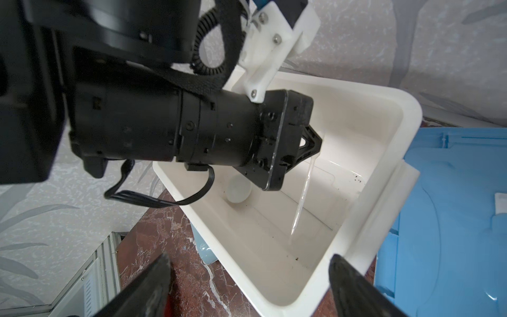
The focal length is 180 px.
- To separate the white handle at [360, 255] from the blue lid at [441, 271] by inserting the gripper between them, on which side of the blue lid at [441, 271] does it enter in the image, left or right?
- left
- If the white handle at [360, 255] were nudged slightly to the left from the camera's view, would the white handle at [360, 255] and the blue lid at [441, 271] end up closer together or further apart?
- further apart
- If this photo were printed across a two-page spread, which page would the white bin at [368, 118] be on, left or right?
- right
